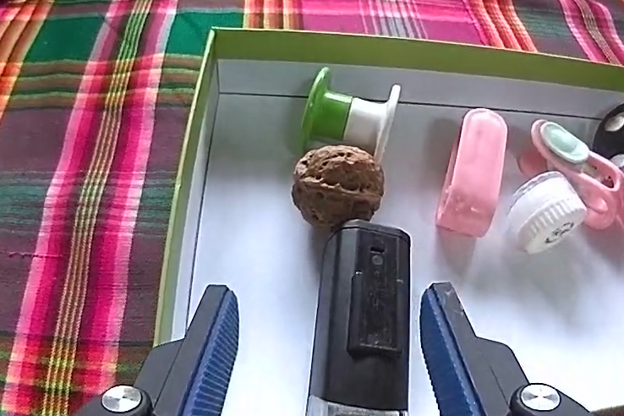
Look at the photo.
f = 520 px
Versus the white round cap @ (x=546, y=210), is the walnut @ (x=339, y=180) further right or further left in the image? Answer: left
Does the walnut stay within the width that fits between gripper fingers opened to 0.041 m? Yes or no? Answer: yes
